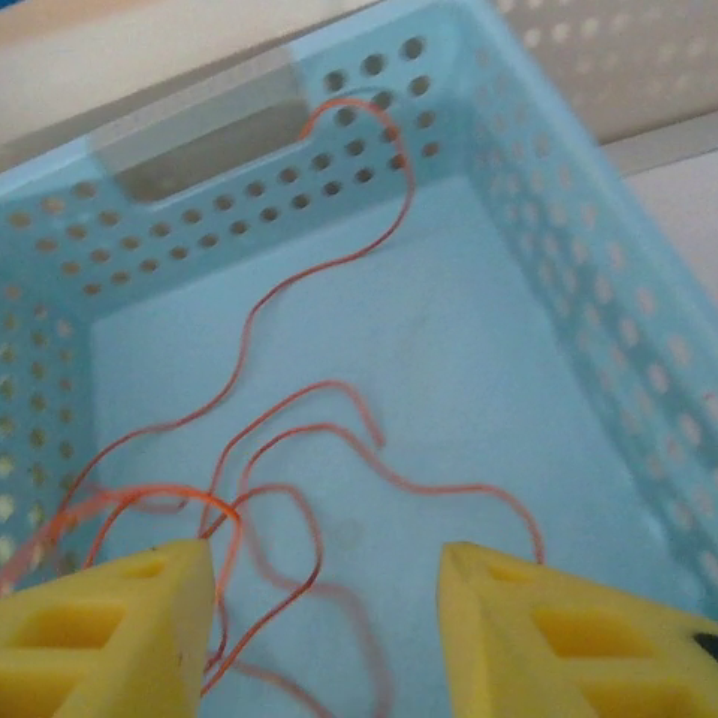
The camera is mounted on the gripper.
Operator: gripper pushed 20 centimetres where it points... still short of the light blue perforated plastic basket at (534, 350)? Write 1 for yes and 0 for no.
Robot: 0
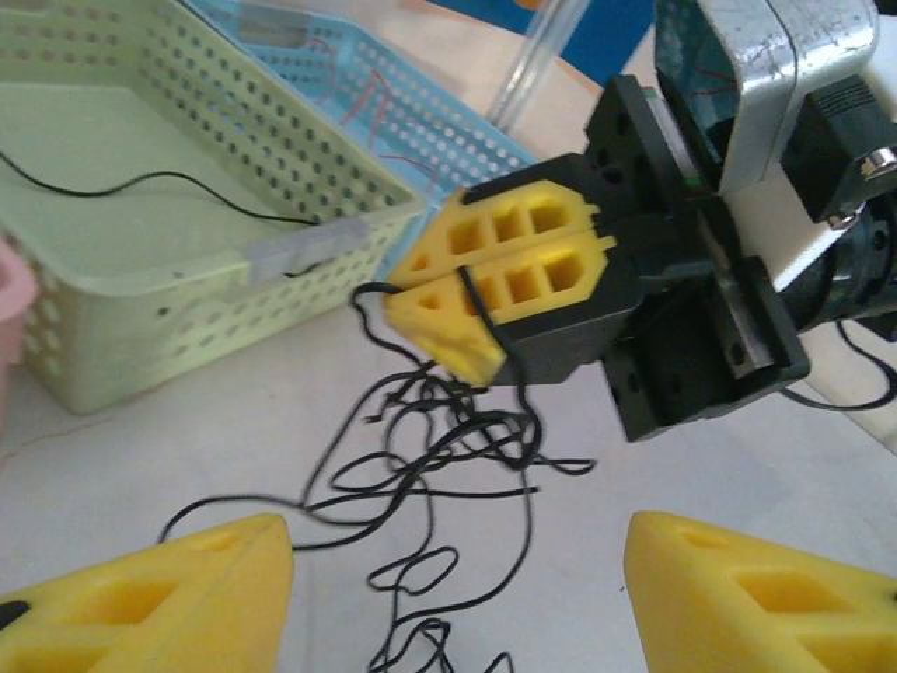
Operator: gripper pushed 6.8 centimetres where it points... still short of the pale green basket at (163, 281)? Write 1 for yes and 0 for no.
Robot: 1
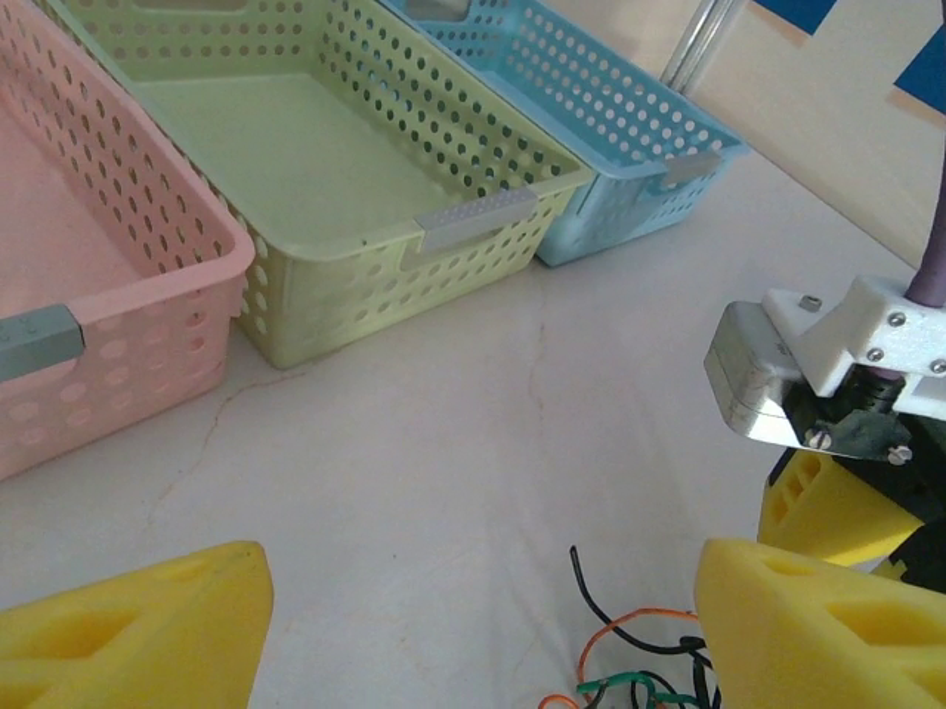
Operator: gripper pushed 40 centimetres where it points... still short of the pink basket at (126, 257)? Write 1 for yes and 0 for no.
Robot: 0
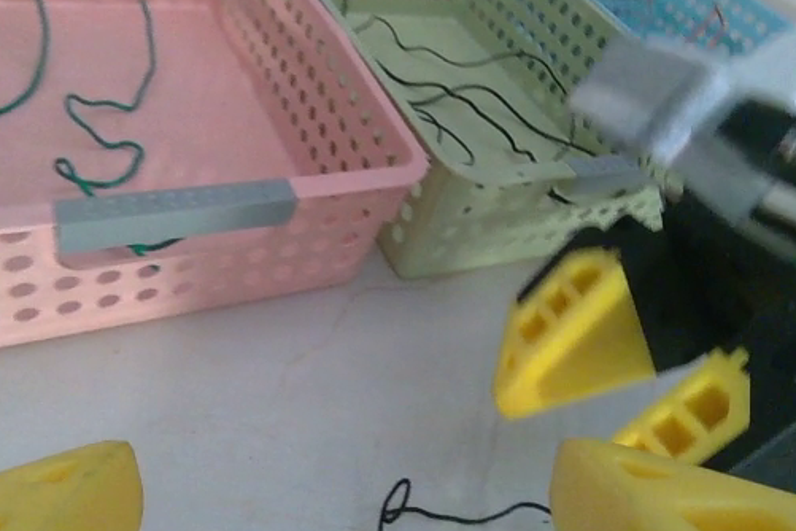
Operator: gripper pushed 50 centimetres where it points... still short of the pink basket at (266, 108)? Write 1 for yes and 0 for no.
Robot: 0
